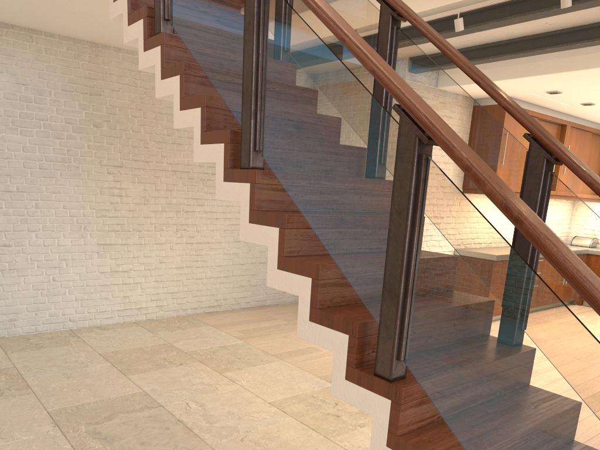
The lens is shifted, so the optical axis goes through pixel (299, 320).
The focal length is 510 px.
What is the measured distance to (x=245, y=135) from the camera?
247cm

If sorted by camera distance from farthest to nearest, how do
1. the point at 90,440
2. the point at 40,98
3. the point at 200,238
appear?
the point at 200,238 → the point at 40,98 → the point at 90,440

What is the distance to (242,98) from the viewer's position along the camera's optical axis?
2457mm

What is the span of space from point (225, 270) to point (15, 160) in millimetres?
2584

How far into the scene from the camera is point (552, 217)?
2.30 meters

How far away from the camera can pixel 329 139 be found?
2.08 m

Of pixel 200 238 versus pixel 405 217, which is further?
pixel 200 238

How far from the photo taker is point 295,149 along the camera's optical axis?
2256 mm

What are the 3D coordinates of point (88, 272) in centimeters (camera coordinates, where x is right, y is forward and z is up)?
(-226, 545, 51)

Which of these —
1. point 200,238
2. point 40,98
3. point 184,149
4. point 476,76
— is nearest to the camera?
point 476,76

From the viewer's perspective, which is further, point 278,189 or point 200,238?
point 200,238

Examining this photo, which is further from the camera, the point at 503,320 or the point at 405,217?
the point at 405,217

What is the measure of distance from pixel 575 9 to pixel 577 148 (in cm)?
462

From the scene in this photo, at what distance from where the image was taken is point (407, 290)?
1837 millimetres

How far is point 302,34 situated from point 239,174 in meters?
0.69

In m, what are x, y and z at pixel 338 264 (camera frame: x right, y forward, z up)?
(0.16, 2.12, 0.23)

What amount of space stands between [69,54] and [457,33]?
3.56m

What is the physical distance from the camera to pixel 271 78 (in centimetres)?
233

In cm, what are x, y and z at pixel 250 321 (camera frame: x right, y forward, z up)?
(-60, 622, -1)

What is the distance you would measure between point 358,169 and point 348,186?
8cm

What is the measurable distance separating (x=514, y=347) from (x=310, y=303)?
91 cm

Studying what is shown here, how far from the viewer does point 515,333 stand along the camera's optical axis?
5.09 feet

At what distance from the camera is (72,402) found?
373 cm
